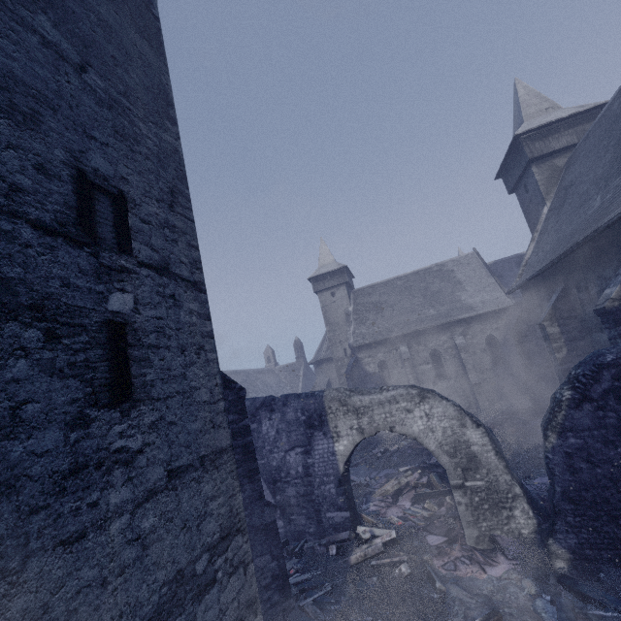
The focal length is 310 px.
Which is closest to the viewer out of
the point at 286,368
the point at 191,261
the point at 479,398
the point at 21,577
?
the point at 21,577

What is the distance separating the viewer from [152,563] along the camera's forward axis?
111 inches

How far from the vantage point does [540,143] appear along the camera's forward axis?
673 inches

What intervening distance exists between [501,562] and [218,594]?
657cm

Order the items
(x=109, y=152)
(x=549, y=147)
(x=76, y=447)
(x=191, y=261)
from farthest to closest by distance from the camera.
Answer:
1. (x=549, y=147)
2. (x=191, y=261)
3. (x=109, y=152)
4. (x=76, y=447)

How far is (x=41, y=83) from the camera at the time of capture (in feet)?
10.4

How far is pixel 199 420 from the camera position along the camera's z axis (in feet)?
12.8

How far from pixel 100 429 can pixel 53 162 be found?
2.61 meters

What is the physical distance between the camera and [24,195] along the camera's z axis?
2.70 m

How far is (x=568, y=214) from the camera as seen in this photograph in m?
12.9

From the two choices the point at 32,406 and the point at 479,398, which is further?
the point at 479,398

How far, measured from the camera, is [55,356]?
2564 mm

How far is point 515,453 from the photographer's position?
12.9 meters

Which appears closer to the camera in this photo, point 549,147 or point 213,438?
point 213,438

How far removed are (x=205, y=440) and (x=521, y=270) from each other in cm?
1876

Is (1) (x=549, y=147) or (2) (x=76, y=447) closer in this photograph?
(2) (x=76, y=447)

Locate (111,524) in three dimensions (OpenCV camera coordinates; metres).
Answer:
(-1.67, 1.79, 2.60)

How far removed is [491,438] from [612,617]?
3467 mm

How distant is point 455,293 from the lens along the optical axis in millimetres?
27141

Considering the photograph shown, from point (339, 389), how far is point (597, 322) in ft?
31.9

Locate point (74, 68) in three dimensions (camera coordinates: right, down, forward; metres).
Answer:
(-2.77, -2.84, 3.64)

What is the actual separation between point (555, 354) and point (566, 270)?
3.35m

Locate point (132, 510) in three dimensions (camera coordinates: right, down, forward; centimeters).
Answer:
(-160, 180, 279)
